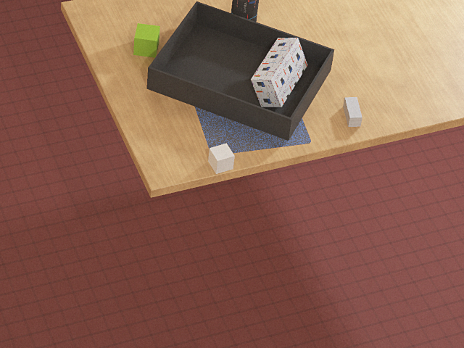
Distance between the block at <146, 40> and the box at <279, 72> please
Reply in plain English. My estimate is 0.37 m.
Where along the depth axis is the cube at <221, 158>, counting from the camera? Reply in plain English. Somewhere near 3.97 m.
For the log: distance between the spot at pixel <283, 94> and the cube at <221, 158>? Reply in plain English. Looks like 0.29 m.
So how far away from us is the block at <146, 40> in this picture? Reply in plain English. Estimated at 4.23 m.
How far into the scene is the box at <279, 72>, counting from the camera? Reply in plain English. Roughly 4.13 m from the viewpoint.
